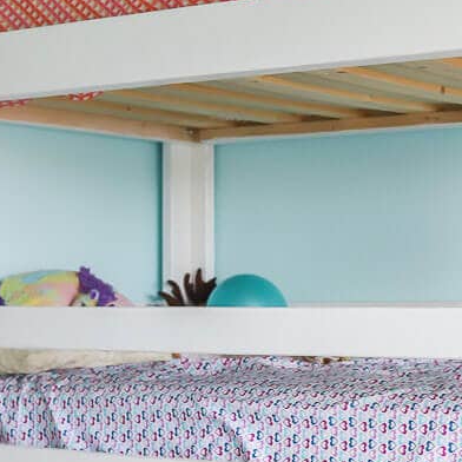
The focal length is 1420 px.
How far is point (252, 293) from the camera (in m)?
2.773
